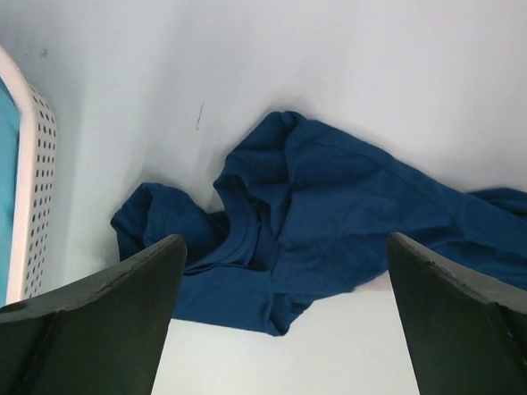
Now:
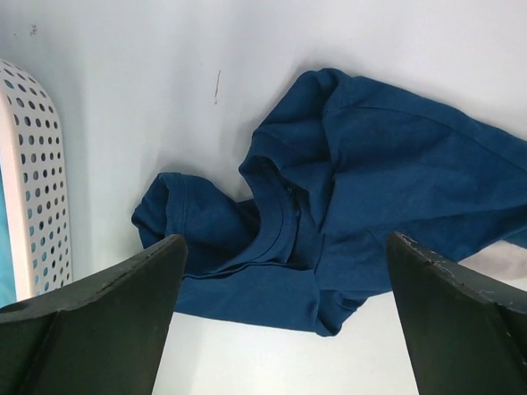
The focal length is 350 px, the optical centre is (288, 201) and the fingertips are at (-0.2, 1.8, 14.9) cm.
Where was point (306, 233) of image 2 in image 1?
[264, 241]
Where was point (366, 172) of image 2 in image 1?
[316, 193]
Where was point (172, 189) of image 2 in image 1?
[156, 197]
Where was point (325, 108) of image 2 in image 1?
[287, 141]
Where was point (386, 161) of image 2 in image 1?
[331, 186]
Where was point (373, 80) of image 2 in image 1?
[324, 124]
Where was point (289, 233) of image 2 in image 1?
[251, 240]
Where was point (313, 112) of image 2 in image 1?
[277, 143]
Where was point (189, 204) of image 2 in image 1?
[169, 210]
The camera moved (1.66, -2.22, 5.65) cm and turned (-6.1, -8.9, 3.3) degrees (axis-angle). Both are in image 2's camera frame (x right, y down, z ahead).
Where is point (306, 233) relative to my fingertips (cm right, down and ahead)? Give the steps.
Same point in image 1: (264, 241)
Lens distortion: small
Corrected for the turn = (264, 241) rotated by (6.1, 8.9, -3.3) degrees = (320, 203)
Parallax in y = 203 - 233 = -30 px
Pixels from centre = 203 - 201 = 2 px
Depth = (focal length * move down - pixels from centre * move ahead) / parallax = (350 * (-2.22) - 2 * 5.65) / (-30) = (-777 - 11.3) / (-30) = -788.3 / (-30) = 26.3 cm
Right of the camera = (x - centre x) * depth / focal length = (306 - 288) * 26.3 / 350 = 1.4 cm
Down from the camera = (y - centre y) * depth / focal length = (233 - 201) * 26.3 / 350 = 2.4 cm
Offset = (right, down, depth) - fingertips = (1.4, 2.4, 26.3) - (-0.2, 1.8, 14.9) = (1.6, 0.6, 11.4) cm
Is that point where the fingertips would close? no
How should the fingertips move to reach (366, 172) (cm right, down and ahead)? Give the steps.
Same point in image 1: (316, 193)
Lens distortion: small
Corrected for the turn = (316, 193) rotated by (6.1, 8.9, -3.3) degrees = (371, 151)
Parallax in y = 151 - 172 = -21 px
Pixels from centre = 151 - 201 = -50 px
Depth = (focal length * move down - pixels from centre * move ahead) / parallax = (350 * (-2.22) - (-50) * 5.65) / (-21) = (-777 - (-282.5)) / (-21) = -494.5 / (-21) = 23.5 cm
Right of the camera = (x - centre x) * depth / focal length = (366 - 288) * 23.5 / 350 = 5.2 cm
Down from the camera = (y - centre y) * depth / focal length = (172 - 201) * 23.5 / 350 = -1.9 cm
Offset = (right, down, depth) - fingertips = (5.2, -1.9, 23.5) - (-0.2, 1.8, 14.9) = (5.4, -3.7, 8.6) cm
Is that point where the fingertips would close? no
